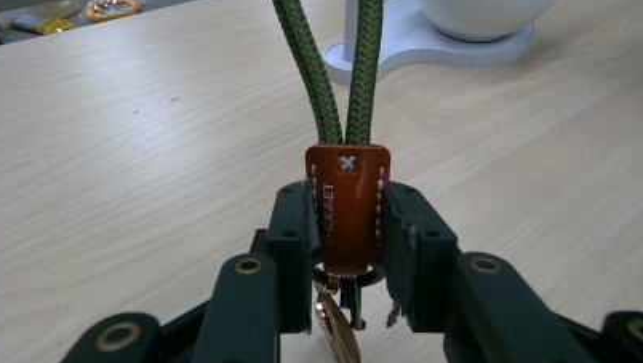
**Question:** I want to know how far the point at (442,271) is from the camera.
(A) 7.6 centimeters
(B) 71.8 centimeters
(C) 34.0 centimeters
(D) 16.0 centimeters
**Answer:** A

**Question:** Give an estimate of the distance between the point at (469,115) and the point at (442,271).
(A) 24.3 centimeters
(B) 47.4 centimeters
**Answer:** A

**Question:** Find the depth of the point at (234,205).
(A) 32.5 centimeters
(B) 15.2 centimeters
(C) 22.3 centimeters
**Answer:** C

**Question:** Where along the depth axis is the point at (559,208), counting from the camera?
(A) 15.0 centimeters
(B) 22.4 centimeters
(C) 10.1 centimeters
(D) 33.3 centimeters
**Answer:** B

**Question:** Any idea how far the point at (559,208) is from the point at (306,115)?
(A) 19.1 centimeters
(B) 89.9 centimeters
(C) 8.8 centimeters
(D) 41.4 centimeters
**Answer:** A

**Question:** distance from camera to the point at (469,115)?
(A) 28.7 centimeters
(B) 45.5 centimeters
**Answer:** A

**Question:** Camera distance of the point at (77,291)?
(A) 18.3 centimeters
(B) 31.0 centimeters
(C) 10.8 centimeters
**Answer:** A

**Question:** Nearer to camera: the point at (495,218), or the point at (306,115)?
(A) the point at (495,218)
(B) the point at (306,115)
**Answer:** A

